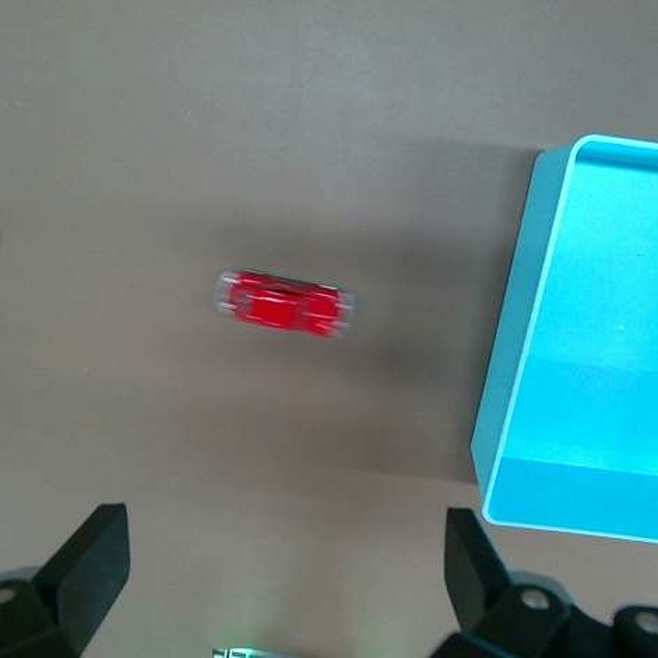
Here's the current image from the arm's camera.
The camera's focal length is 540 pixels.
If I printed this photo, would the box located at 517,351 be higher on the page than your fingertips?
Yes.
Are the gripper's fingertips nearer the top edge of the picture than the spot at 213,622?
Yes.
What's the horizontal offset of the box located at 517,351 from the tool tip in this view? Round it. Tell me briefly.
For the box located at 517,351: 17 centimetres to the right.
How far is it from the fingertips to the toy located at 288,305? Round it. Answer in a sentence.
Distance is 33 centimetres.
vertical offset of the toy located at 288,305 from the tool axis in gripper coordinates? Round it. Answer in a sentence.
For the arm to point straight at the toy located at 288,305, its up/down shift in the end effector's frame is 4 centimetres up.
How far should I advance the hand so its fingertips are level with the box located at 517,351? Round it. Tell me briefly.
About 27 centimetres.
